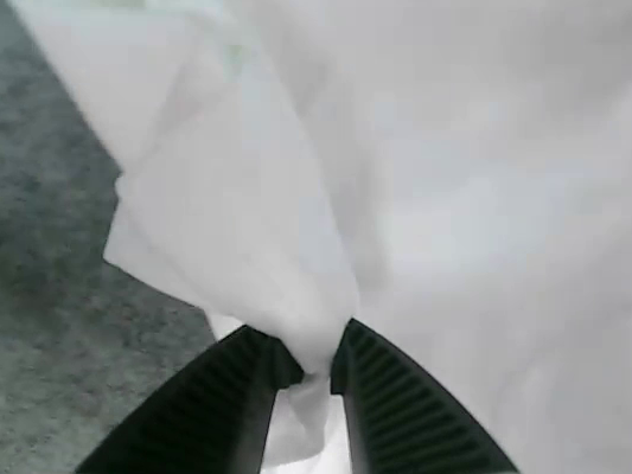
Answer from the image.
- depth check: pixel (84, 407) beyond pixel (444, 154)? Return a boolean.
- true
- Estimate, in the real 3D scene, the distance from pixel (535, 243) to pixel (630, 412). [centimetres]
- around 7.0 cm
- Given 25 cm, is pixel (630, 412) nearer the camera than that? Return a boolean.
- true
